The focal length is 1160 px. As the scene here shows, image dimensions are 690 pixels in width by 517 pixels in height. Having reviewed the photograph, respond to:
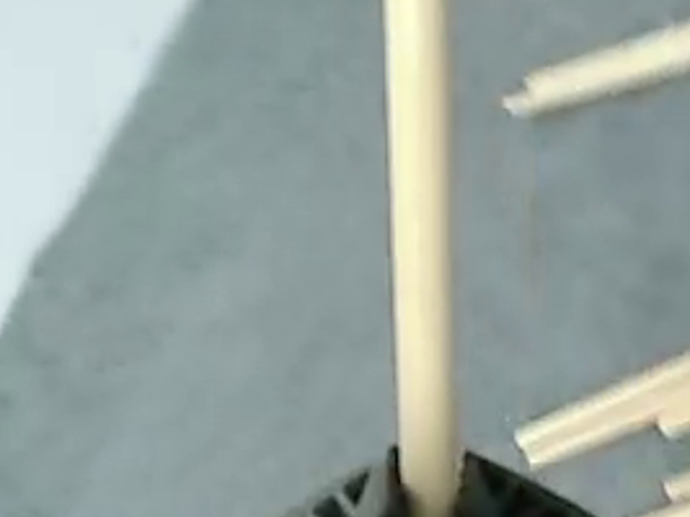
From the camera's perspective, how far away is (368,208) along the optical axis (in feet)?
1.345

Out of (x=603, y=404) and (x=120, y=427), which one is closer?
(x=603, y=404)

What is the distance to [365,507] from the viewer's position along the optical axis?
0.118 m

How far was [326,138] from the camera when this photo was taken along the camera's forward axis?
43.2 cm

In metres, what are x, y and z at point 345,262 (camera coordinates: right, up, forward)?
(0.000, -0.001, 0.411)

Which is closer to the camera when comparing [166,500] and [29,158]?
[166,500]

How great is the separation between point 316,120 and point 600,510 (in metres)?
0.189

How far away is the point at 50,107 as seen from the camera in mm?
502

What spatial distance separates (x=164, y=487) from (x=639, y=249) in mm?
208

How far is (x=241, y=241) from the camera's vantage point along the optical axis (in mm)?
450

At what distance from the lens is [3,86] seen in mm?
489

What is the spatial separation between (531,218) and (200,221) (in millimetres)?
156

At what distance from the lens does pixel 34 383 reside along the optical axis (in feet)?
1.688

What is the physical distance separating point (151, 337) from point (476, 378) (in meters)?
0.161

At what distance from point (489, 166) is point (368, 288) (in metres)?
0.060

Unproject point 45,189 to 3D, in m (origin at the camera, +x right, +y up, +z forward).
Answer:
(-0.125, 0.029, 0.520)

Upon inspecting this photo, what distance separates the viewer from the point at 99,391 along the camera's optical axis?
48.4 cm

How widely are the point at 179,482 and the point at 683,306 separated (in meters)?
0.208

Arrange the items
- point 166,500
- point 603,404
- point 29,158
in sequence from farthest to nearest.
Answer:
point 29,158, point 166,500, point 603,404

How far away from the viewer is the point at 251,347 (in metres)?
0.431

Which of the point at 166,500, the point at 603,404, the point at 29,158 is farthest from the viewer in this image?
the point at 29,158

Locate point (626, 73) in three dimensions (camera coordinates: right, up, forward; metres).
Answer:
(0.084, 0.056, 0.344)
